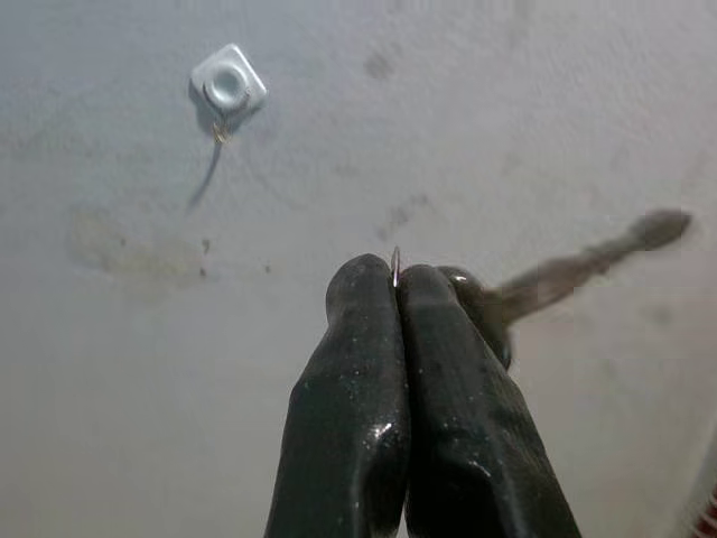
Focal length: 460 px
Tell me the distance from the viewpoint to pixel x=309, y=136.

33.4 cm

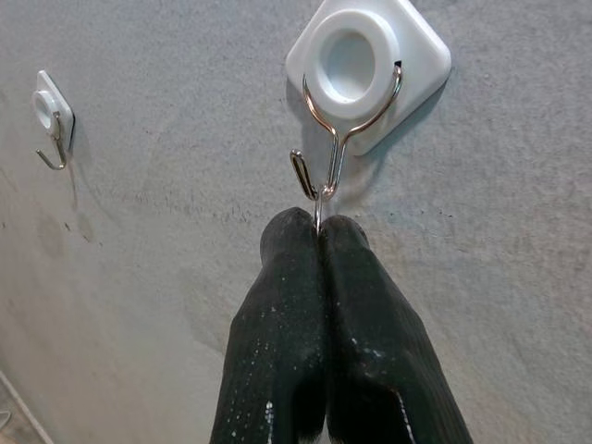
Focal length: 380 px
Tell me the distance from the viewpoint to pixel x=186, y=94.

16.8 cm

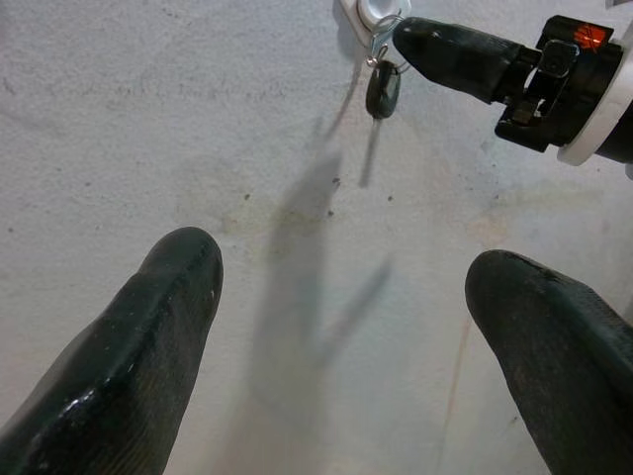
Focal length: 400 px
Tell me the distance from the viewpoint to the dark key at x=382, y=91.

25.9 cm

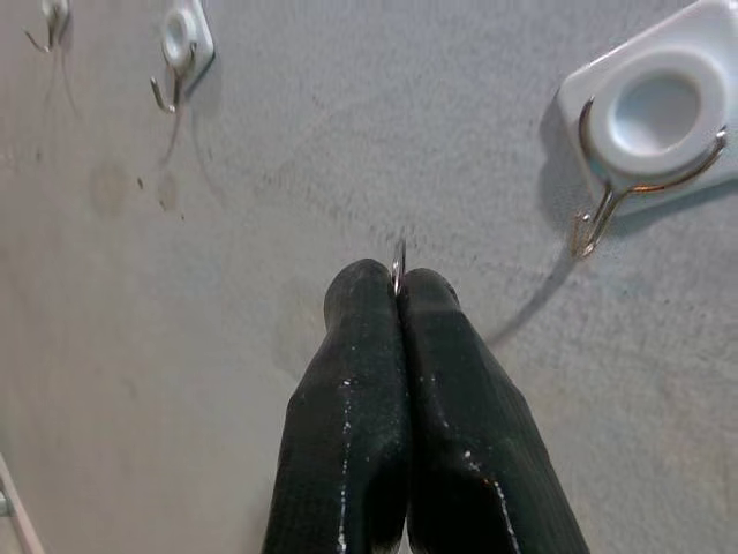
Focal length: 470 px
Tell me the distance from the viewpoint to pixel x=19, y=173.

53.2 cm

